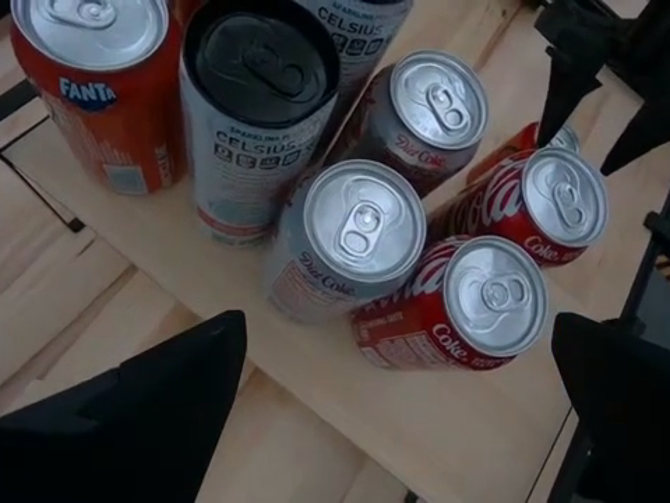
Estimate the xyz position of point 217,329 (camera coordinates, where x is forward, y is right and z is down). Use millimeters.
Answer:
(94, -24, 16)

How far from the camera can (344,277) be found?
182mm

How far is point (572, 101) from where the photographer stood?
343mm

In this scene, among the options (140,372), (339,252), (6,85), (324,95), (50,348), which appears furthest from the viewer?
(6,85)

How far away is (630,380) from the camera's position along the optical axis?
3.04 inches

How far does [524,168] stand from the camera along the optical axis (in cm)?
21.7

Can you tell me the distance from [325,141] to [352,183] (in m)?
0.096

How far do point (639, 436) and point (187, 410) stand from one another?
0.079 m

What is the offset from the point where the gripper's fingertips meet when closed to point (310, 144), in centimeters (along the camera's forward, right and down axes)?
(7.3, -2.6, -6.3)

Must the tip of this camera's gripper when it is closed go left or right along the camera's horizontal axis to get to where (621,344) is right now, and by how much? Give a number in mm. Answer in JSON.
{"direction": "right", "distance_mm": 37}

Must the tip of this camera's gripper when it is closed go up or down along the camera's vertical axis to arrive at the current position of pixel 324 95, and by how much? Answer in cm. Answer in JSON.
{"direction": "up", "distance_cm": 7.6}

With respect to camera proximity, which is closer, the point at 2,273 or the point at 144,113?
the point at 144,113

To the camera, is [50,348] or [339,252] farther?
[50,348]

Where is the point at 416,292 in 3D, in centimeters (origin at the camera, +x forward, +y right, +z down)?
(20.4, 3.7, 1.9)

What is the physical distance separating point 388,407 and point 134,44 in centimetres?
24.2

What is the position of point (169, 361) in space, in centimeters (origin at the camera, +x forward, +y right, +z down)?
(7.8, -2.8, 1.9)

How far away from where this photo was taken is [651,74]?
1.051 feet

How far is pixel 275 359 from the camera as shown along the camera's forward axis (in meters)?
0.280

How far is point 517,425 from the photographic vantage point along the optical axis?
12.38 inches

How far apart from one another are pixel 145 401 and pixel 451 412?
0.898 ft

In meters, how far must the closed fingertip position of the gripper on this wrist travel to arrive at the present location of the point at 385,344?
0.144

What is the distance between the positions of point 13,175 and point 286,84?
0.357m

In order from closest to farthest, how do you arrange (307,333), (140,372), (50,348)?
(140,372) < (307,333) < (50,348)

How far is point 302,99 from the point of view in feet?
0.525

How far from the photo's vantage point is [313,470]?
408 millimetres

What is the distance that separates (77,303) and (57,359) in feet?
0.154
